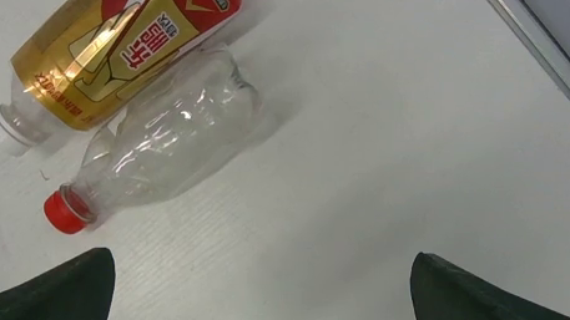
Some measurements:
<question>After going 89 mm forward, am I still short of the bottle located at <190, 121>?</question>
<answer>Yes.</answer>
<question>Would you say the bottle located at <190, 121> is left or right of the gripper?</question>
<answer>Left.</answer>
